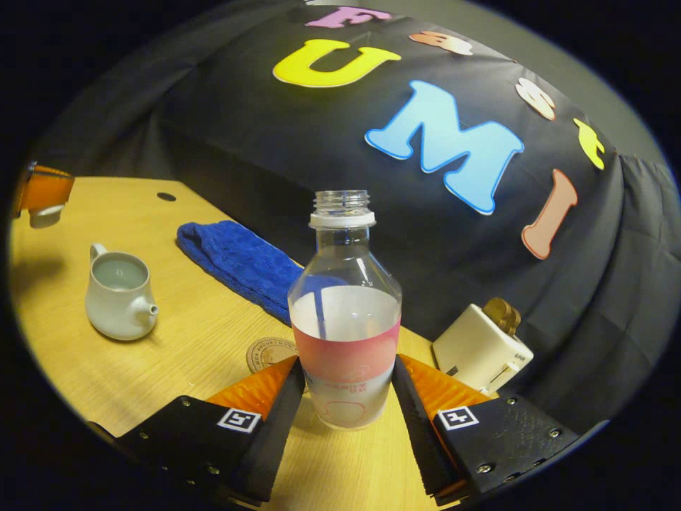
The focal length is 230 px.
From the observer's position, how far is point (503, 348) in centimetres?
26.8

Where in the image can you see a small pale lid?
(44, 215)

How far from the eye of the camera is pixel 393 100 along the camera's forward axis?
442 millimetres

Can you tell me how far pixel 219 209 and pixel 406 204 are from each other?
1.659ft

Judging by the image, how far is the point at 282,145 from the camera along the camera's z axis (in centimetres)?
50.7

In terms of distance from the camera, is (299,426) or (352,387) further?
(299,426)

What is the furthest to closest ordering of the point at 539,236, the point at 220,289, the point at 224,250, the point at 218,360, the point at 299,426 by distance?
the point at 539,236 > the point at 224,250 > the point at 220,289 > the point at 218,360 > the point at 299,426

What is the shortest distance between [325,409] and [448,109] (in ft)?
2.283

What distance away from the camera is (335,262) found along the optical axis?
10.2cm

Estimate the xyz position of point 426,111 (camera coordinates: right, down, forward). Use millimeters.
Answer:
(215, -418, 437)

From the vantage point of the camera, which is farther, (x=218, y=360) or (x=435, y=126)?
(x=435, y=126)

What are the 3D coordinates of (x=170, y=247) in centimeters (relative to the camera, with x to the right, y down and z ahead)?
(-30.2, -1.9, 32.0)

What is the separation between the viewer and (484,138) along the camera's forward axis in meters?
0.424

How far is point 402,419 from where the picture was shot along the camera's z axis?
20.5cm

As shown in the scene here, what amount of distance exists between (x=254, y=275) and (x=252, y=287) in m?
0.029

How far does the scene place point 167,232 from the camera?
35.4 centimetres

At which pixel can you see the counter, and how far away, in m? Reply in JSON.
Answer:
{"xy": [189, 333], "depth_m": 0.192}

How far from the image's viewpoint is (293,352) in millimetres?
250

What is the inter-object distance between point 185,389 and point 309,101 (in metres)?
0.691
